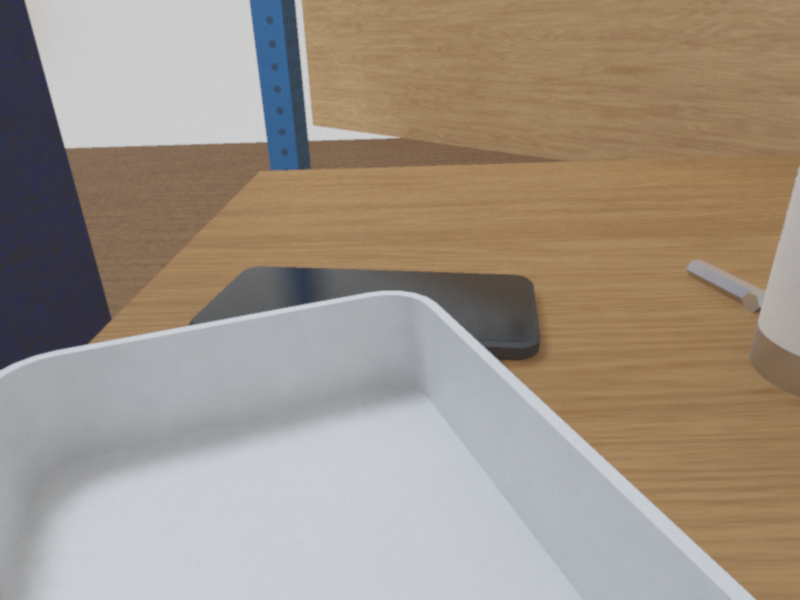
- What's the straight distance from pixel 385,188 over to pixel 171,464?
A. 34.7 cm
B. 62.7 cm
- A
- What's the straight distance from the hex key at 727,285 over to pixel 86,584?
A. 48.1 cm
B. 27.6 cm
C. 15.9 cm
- B
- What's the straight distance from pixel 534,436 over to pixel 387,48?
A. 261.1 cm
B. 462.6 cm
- B
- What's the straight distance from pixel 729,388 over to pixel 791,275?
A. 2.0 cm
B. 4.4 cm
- B
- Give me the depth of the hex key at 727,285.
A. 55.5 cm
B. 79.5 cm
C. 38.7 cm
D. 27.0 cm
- D
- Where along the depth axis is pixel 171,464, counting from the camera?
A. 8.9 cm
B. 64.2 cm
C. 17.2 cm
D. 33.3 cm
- C
